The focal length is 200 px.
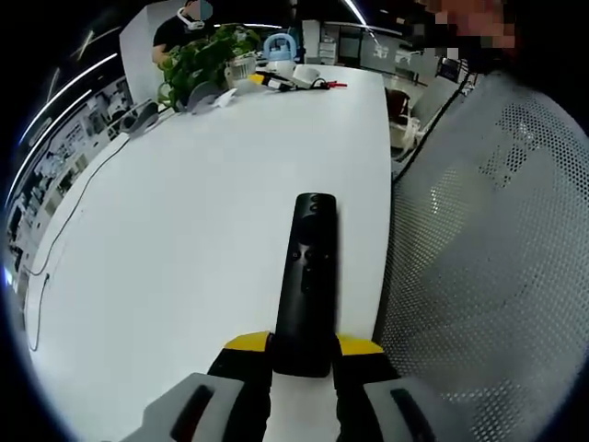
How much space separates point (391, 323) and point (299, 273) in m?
0.08

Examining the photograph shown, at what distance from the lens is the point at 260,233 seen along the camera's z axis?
16.9 cm

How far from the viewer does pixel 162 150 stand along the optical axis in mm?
287

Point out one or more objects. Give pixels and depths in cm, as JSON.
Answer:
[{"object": "remote control", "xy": [306, 276], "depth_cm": 11.9}]

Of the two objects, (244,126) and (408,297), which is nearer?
(408,297)

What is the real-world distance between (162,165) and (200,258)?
0.739ft

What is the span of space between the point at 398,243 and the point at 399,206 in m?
0.04

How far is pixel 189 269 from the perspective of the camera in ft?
0.49

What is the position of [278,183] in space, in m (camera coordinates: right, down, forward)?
(-0.028, -0.055, 0.205)

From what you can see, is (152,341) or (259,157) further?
(259,157)

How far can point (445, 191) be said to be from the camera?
0.426ft

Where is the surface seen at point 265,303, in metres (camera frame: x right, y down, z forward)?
(-0.028, 0.051, 0.135)

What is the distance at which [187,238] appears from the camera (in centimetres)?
16.8

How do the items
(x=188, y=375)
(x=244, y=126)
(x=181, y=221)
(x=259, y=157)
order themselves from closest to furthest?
(x=188, y=375), (x=181, y=221), (x=259, y=157), (x=244, y=126)

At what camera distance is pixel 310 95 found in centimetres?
41.1

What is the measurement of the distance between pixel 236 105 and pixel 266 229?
41.8cm

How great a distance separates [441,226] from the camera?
0.413 ft

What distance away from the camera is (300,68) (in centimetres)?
39.7
